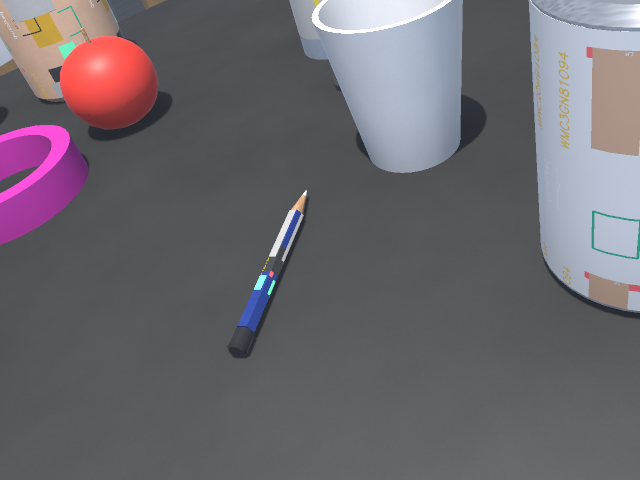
I need the actual distance from the pencil near [266, 282] to the cup near [398, 75], not the on-screen one. [centimetres]
10.6

Estimate the camera's range to the pencil near [266, 282]. [centimetres]
26.9

I'd like the distance from the camera to the cup near [398, 75]. [centimetres]
27.3

From pixel [567, 275], how far is pixel [261, 36], in centimetres?
36.1

For the log: distance between pixel [150, 193] and pixel [350, 305], in centimetres?
16.5

Give me the depth of pixel [126, 0]. [centimetres]
322.0

What's the z-distance of pixel [261, 36] from the camera, in centimetres?
50.9

